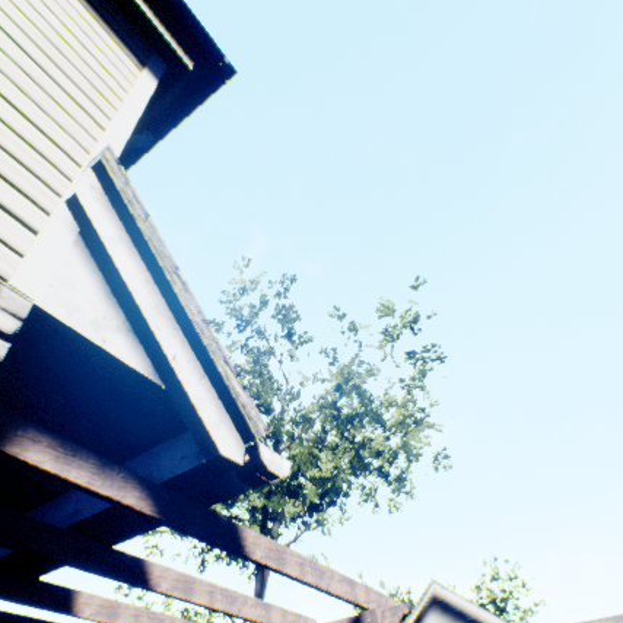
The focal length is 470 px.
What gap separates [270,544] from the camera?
8.99 feet

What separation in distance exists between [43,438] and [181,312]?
0.85 metres

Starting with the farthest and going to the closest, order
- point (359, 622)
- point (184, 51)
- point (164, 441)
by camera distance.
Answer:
point (184, 51)
point (359, 622)
point (164, 441)

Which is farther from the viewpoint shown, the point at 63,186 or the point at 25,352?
the point at 63,186

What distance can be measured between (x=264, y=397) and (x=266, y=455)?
16.6 meters

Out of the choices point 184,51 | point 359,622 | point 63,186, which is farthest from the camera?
point 184,51

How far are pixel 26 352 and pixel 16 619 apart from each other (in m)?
2.86

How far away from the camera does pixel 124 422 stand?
7.89ft

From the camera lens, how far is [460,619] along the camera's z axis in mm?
22438

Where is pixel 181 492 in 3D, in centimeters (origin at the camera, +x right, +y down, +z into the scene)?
(-71, 99, 244)

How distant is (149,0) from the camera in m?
4.01

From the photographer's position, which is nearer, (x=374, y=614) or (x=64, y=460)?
(x=64, y=460)

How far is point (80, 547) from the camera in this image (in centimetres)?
257

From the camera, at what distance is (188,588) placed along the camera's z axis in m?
3.03

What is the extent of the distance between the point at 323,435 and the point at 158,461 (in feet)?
75.4

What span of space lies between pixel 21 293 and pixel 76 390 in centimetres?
59

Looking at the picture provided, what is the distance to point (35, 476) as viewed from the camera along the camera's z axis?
2.71m

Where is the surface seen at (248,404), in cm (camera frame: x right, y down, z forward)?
(-34, 51, 243)

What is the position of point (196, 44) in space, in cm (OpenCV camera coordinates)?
(-100, -227, 422)

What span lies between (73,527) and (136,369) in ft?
4.13

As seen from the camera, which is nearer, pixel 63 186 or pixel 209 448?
pixel 209 448

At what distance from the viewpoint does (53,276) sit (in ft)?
6.54

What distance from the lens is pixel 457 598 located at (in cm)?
2263
